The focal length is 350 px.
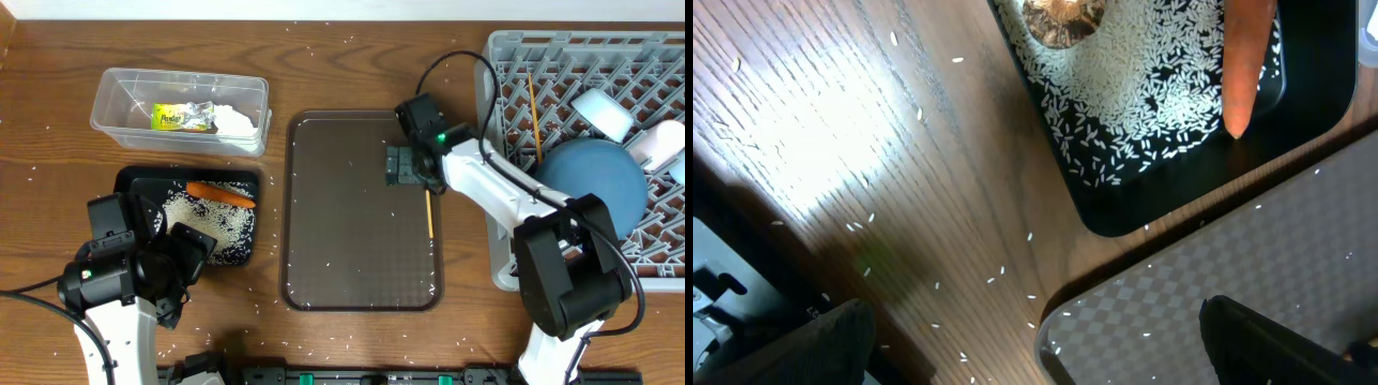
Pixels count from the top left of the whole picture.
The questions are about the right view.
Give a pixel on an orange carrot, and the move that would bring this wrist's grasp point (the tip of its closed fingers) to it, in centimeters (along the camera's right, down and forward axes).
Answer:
(1248, 64), offset (12.7, -11.1, 11.1)

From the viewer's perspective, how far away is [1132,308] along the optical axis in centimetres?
28.7

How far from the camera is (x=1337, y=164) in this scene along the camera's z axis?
0.276 metres

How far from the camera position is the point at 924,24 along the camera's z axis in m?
0.181

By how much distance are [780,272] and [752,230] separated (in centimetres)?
2.9

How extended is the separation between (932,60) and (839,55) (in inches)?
1.83

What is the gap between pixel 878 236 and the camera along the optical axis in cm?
22.1

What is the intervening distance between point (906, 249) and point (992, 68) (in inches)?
5.05

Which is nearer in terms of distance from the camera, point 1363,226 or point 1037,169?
point 1037,169

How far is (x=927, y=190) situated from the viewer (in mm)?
216

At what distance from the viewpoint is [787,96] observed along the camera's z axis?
0.180m

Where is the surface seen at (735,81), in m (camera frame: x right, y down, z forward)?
(-0.153, -0.056, 0.173)

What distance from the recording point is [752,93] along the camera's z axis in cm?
17.6

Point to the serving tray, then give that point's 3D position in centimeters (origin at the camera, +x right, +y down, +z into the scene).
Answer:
(1228, 268), at (16.1, 6.4, 29.3)

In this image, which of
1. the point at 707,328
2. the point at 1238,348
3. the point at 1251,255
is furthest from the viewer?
the point at 1251,255

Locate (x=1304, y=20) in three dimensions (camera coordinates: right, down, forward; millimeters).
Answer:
(163, -106, 210)

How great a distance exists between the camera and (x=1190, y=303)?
0.299 metres

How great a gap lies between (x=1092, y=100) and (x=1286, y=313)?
0.298m

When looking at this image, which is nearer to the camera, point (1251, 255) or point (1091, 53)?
point (1091, 53)

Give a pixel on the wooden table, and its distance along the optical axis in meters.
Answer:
(908, 160), 0.207 meters
